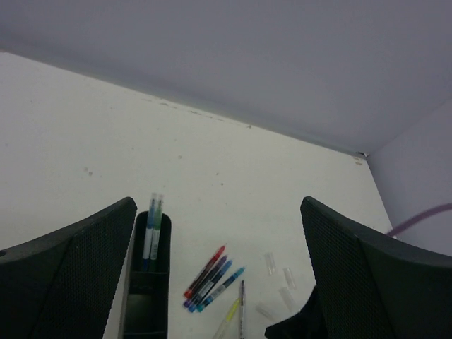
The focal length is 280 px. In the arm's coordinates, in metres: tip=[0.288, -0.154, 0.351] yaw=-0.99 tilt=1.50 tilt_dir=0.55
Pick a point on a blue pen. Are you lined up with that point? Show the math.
Blue pen: pixel (231, 279)
Spot straight below the gripper: (127, 319)
Gap right in the image ≈ 0.165 m
Gap up in the image ≈ 0.076 m
Image right, in the arm's axes = (cos(yaw), sin(yaw)) = (cos(-0.99), sin(-0.99)) = (0.549, -0.836)
Image up, in the arm's axes = (-sin(yaw), cos(yaw)) = (0.836, 0.549)
Move = gap right × image right + gap up × image up = 0.165 × (0.549, -0.836) + 0.076 × (0.836, 0.549) = (0.154, -0.096) m
Target = tip + move = (0.288, -0.154) + (0.154, -0.096) = (0.442, -0.250) m
Length of the move = √(0.154² + (-0.096)²) = 0.181 m
Lined up (within 0.02 m)? 0.181 ≥ 0.02, so no
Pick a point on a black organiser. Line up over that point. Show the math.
Black organiser: pixel (146, 308)
Spot straight below the gripper: (127, 319)
Gap right in the image ≈ 0.024 m
Gap up in the image ≈ 0.017 m
Image right, in the arm's axes = (cos(yaw), sin(yaw)) = (cos(-0.99), sin(-0.99)) = (0.549, -0.836)
Image up, in the arm's axes = (-sin(yaw), cos(yaw)) = (0.836, 0.549)
Move = gap right × image right + gap up × image up = 0.024 × (0.549, -0.836) + 0.017 × (0.836, 0.549) = (0.027, -0.011) m
Target = tip + move = (0.288, -0.154) + (0.027, -0.011) = (0.315, -0.165) m
Length of the move = √(0.027² + (-0.011)²) = 0.029 m
Lined up before the move (within 0.02 m)? 0.029 ≥ 0.02, so no
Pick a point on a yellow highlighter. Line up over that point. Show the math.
Yellow highlighter: pixel (229, 316)
Spot straight below the gripper: (127, 319)
Gap right in the image ≈ 0.163 m
Gap up in the image ≈ 0.015 m
Image right, in the arm's axes = (cos(yaw), sin(yaw)) = (cos(-0.99), sin(-0.99)) = (0.549, -0.836)
Image up, in the arm's axes = (-sin(yaw), cos(yaw)) = (0.836, 0.549)
Move = gap right × image right + gap up × image up = 0.163 × (0.549, -0.836) + 0.015 × (0.836, 0.549) = (0.102, -0.128) m
Target = tip + move = (0.288, -0.154) + (0.102, -0.128) = (0.390, -0.282) m
Length of the move = √(0.102² + (-0.128)²) = 0.164 m
Lined up before the move (within 0.02 m)? 0.164 ≥ 0.02, so no
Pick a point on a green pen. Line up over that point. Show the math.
Green pen: pixel (157, 217)
Spot straight below the gripper: (127, 319)
Gap right in the image ≈ 0.004 m
Gap up in the image ≈ 0.118 m
Image right, in the arm's axes = (cos(yaw), sin(yaw)) = (cos(-0.99), sin(-0.99)) = (0.549, -0.836)
Image up, in the arm's axes = (-sin(yaw), cos(yaw)) = (0.836, 0.549)
Move = gap right × image right + gap up × image up = 0.004 × (0.549, -0.836) + 0.118 × (0.836, 0.549) = (0.101, 0.061) m
Target = tip + move = (0.288, -0.154) + (0.101, 0.061) = (0.389, -0.093) m
Length of the move = √(0.101² + 0.061²) = 0.118 m
Lined up before the move (within 0.02 m)? 0.118 ≥ 0.02, so no
